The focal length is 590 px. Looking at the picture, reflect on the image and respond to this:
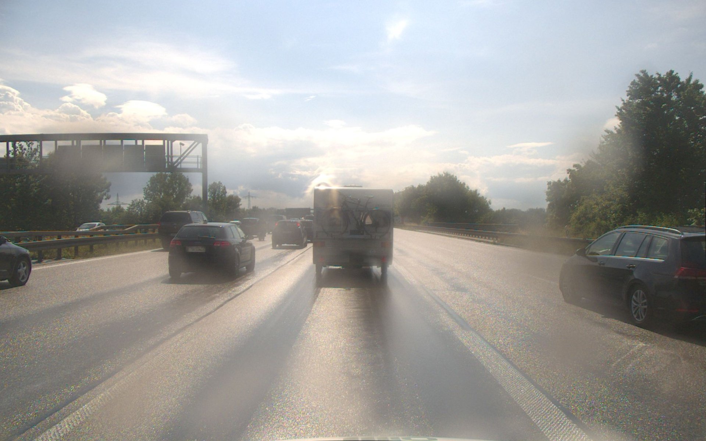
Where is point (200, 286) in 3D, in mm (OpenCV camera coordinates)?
(-3616, 1519, 13551)

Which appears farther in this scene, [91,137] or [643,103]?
[91,137]

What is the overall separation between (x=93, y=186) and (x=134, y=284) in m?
65.3

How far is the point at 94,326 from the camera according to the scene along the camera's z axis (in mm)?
8518

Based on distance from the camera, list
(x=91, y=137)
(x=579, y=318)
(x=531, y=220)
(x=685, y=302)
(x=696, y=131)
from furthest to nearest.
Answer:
(x=91, y=137) → (x=531, y=220) → (x=696, y=131) → (x=579, y=318) → (x=685, y=302)

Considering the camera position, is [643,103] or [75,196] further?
[75,196]

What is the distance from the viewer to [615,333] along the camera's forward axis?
8.13m

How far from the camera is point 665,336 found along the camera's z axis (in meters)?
7.85

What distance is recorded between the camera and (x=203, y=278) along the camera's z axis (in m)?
15.3

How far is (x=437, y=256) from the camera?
992 inches

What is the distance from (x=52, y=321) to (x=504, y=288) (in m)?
8.98

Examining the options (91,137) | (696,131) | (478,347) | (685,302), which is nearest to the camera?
(478,347)

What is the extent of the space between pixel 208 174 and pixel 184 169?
192 centimetres

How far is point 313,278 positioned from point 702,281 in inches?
388

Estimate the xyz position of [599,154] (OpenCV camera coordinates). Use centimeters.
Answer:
(1534, -381, 3785)

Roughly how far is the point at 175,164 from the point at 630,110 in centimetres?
3338

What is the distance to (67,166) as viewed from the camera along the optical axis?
48.3 meters

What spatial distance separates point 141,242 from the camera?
103ft

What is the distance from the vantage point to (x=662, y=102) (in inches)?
1144

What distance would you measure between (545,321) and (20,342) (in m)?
7.19

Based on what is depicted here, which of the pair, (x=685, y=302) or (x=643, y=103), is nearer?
(x=685, y=302)

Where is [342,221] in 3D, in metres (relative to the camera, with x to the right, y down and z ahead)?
(-0.41, 0.12, 15.59)

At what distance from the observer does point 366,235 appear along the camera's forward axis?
1513cm
